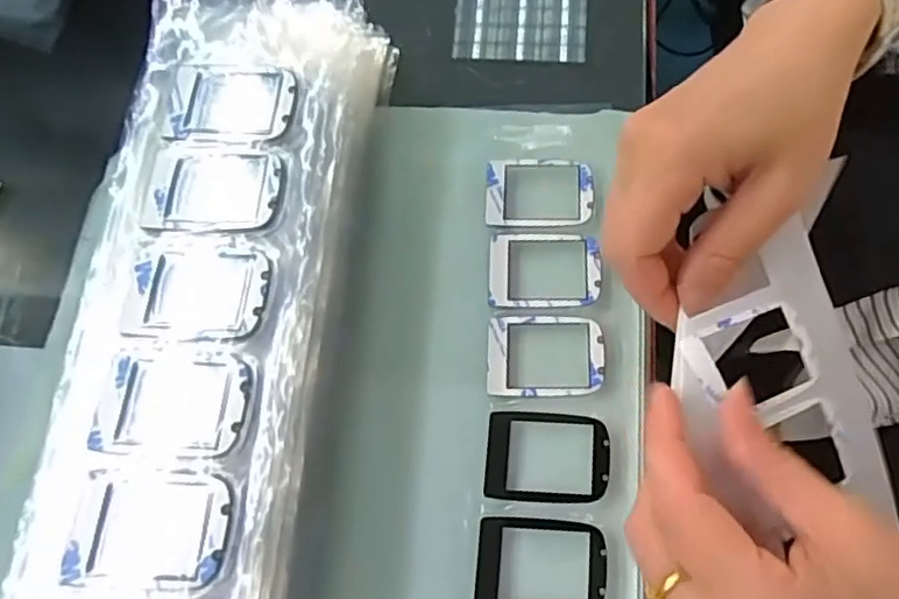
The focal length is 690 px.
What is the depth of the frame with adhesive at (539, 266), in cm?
31.7
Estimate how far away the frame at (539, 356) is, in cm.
30.3
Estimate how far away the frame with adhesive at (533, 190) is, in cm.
33.1
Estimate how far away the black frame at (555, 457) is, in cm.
28.7
